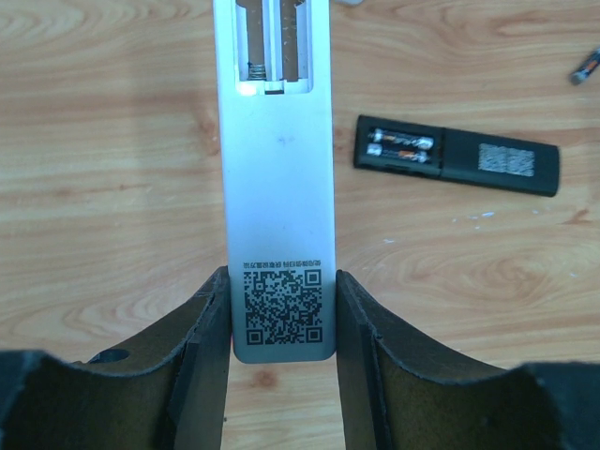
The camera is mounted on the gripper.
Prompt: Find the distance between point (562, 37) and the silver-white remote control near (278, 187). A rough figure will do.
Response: Roughly 33 cm.

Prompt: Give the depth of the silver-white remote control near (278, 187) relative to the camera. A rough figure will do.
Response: It's about 13 cm away.

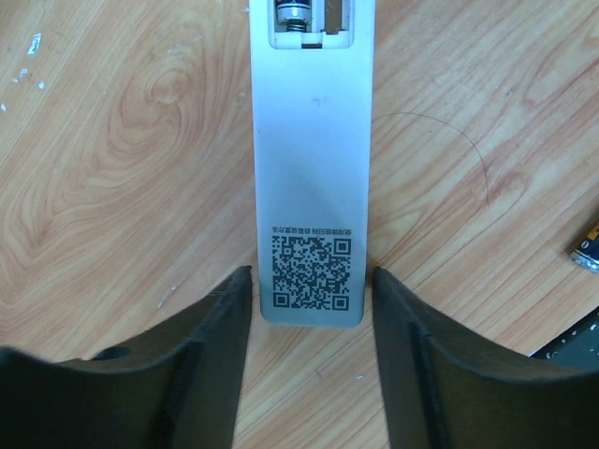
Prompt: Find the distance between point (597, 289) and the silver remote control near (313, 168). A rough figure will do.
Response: Roughly 11 cm.

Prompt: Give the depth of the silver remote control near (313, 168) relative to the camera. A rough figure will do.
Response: It's about 12 cm away.

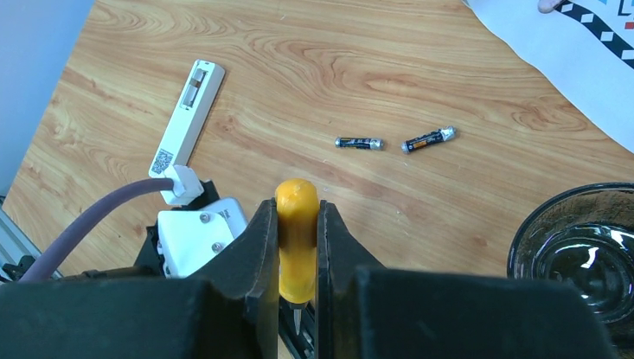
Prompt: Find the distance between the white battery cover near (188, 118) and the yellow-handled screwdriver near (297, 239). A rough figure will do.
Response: Roughly 33 cm.

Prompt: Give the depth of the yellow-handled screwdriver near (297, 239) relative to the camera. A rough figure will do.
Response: It's about 13 cm away.

